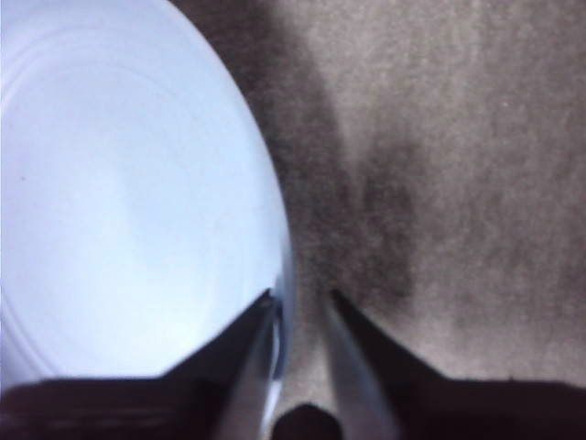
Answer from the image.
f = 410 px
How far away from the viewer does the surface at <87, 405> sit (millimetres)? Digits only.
54
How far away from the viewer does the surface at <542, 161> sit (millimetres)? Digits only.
106
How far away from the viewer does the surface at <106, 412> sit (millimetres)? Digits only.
53
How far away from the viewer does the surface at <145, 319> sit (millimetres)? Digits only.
156
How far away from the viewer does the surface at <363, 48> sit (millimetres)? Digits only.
120
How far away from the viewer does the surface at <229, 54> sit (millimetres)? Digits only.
138
